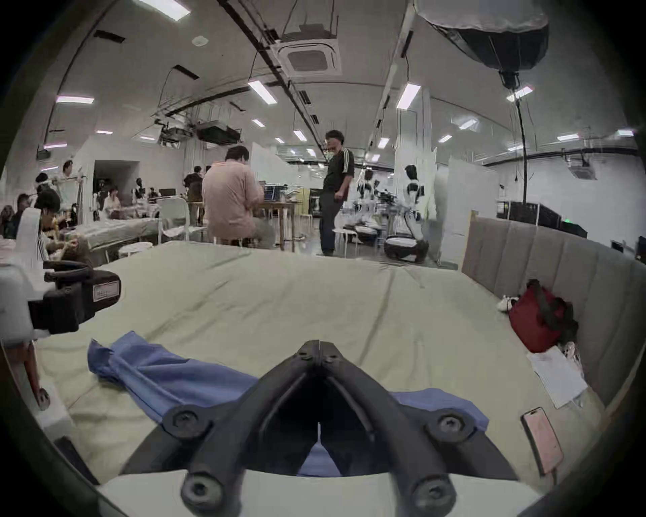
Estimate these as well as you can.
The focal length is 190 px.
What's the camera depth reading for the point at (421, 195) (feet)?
Roughly 8.6 ft.

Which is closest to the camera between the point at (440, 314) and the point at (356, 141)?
The point at (440, 314).

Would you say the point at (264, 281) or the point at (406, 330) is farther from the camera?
The point at (264, 281).

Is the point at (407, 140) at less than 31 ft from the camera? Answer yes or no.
Yes.

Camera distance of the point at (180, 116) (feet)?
Roughly 14.1 ft.

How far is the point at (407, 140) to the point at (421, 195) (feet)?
Roughly 11.9 ft.

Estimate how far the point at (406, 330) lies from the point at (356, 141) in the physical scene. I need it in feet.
Roughly 30.6 ft.

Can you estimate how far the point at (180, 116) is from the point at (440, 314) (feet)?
Roughly 27.7 ft.

